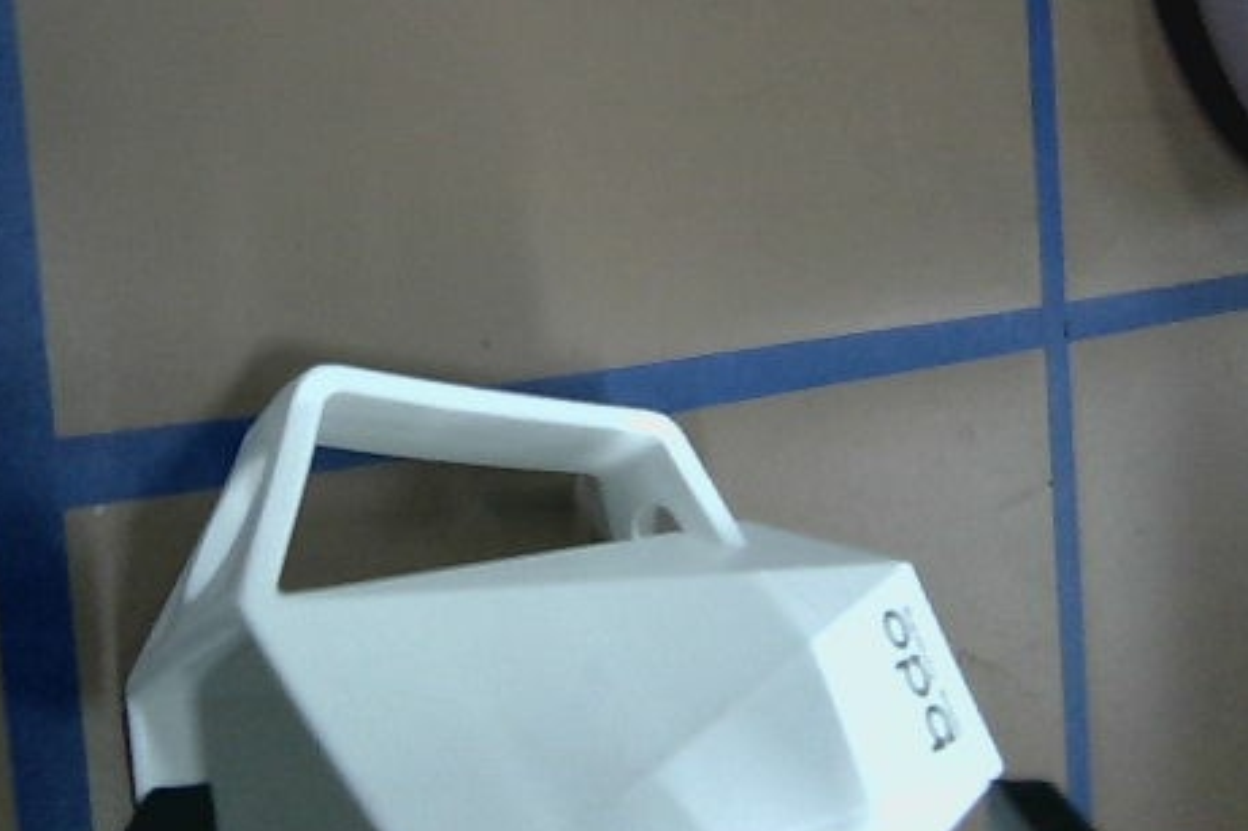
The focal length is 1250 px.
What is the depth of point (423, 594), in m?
0.149
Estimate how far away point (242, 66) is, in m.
0.185
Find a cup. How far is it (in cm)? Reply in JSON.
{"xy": [553, 751], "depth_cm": 13.8}
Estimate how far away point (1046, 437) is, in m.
0.298
